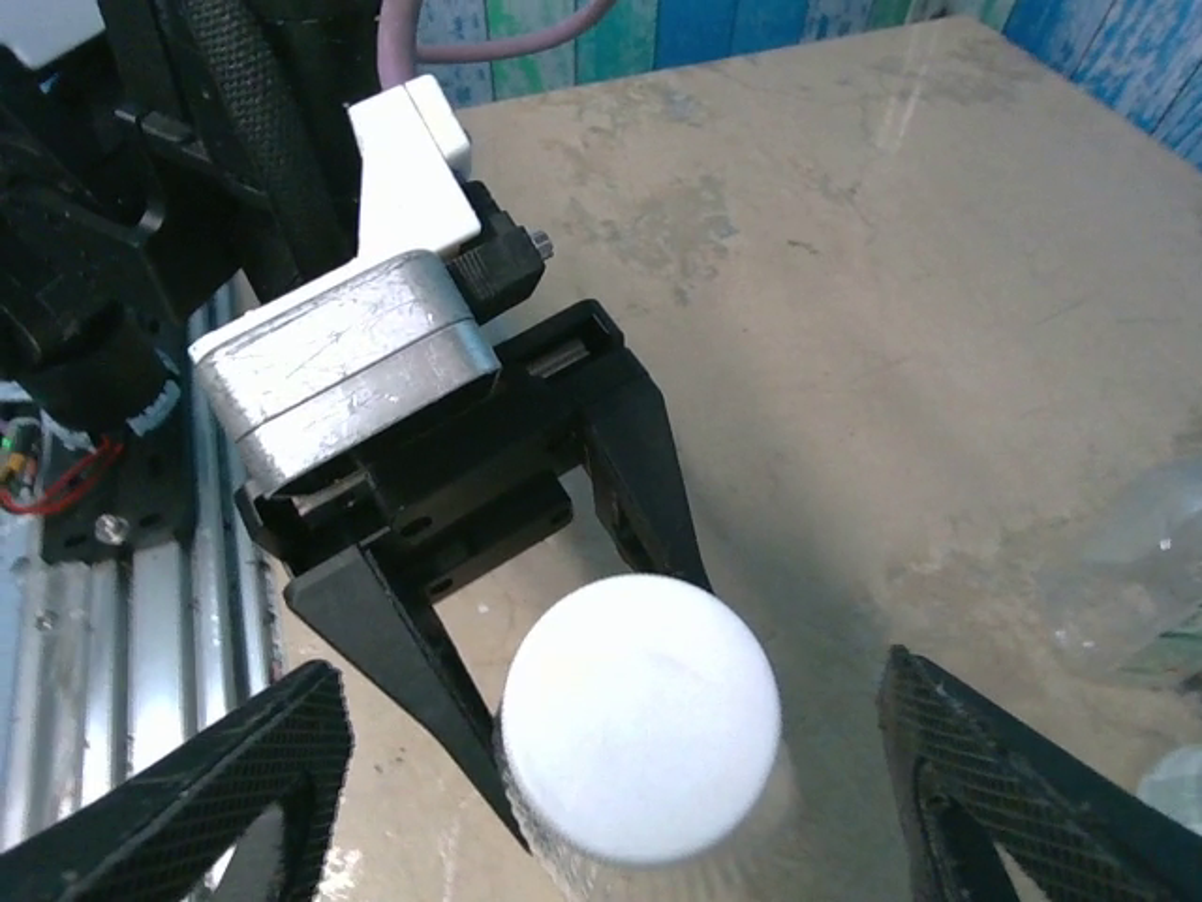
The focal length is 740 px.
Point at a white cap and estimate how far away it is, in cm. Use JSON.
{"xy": [641, 703], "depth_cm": 10.1}
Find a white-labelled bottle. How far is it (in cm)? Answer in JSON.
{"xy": [1120, 592], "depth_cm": 29.6}
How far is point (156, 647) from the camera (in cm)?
33.9
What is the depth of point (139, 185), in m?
0.21
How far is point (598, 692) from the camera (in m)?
0.10
